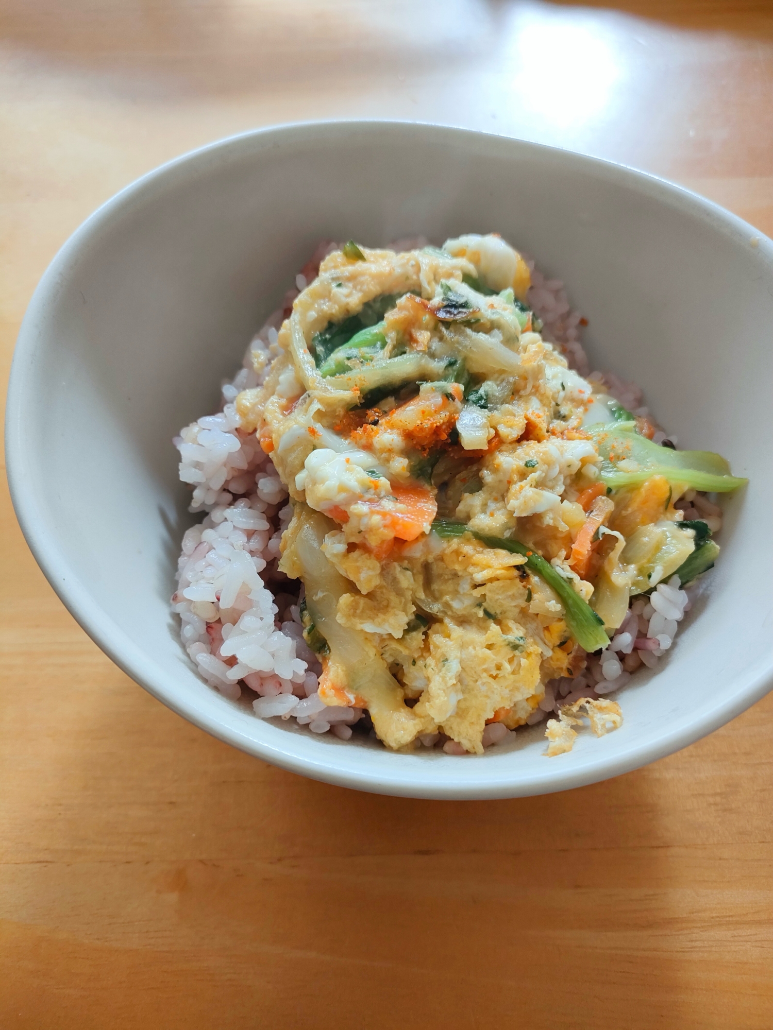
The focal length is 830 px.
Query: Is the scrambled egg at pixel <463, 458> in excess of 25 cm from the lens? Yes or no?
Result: No.
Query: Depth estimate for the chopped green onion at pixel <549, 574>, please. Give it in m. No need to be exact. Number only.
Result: 0.17
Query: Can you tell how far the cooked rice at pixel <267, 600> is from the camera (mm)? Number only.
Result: 178
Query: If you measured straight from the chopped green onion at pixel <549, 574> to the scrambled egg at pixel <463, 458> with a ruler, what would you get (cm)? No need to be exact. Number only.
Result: 3
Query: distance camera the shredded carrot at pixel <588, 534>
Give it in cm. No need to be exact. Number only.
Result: 17
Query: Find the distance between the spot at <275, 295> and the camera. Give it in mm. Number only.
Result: 230
